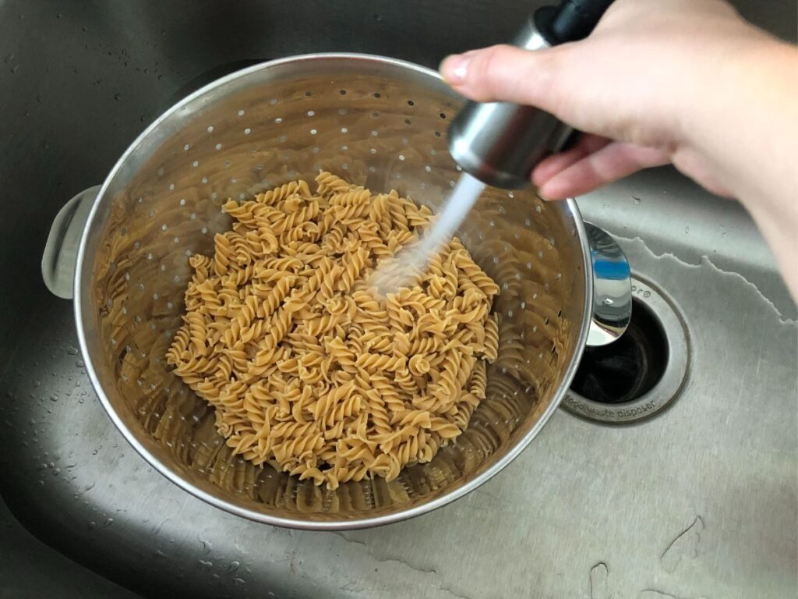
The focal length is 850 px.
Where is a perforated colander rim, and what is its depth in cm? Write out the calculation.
Location: (261, 515)
Opposite edges: (93, 207), (520, 451)
Apparent size = sqrt((520 - 93)^2 + (451 - 207)^2) = 492 px
Actual size ≈ 26.3 cm
Distance from the camera = focal length * actual size / apparent size = 850 * 26.3 / 492 = 45.4 cm
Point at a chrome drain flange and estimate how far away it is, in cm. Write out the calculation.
Location: (634, 364)
Opposite edges: (593, 419), (674, 308)
Apparent size = sqrt((674 - 593)^2 + (419 - 308)^2) = 137 px
Actual size ≈ 10.1 cm
Distance from the camera = focal length * actual size / apparent size = 850 * 10.1 / 137 = 62.7 cm
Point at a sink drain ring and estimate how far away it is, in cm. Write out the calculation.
Location: (665, 380)
Opposite edges: (612, 422), (676, 313)
Apparent size = sqrt((676 - 612)^2 + (422 - 313)^2) = 126 px
Actual size ≈ 9.1 cm
Distance from the camera = focal length * actual size / apparent size = 850 * 9.1 / 126 = 61.4 cm
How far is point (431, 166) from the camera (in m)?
0.596
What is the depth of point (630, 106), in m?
0.390
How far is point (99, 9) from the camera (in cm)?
58.2
